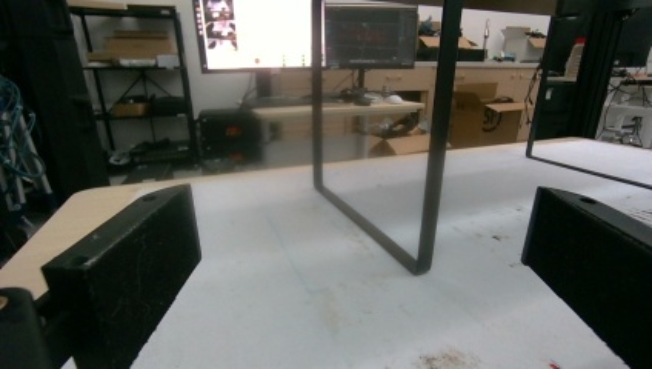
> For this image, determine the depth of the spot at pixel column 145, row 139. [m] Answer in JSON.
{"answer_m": 2.776}
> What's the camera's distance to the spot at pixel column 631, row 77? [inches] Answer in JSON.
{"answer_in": 76.0}
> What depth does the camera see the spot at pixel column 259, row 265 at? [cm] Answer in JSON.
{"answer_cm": 24.0}
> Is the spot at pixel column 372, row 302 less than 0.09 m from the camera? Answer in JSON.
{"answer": false}
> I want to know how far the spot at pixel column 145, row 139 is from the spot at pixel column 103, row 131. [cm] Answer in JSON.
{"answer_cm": 30.7}
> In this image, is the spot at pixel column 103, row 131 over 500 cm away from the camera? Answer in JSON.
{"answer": false}
